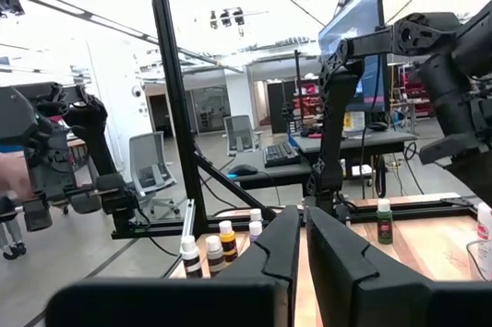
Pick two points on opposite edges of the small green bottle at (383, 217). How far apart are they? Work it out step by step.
Real size ≈ 10.2 cm
Opposite edges: (383, 199), (385, 243)
Size in the image = sqrt((385 - 383)^2 + (243 - 199)^2) = 44 px
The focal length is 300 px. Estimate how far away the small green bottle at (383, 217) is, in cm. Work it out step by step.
Depth = focal length * real size / size in the image = 300 * 10.2 / 44 = 69.5 cm
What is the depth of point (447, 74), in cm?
38.6
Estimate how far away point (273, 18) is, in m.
4.920
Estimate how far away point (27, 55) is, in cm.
407.8
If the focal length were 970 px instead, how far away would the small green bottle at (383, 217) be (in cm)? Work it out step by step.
Depth = focal length * real size / size in the image = 970 * 10.2 / 44 = 224.9 cm
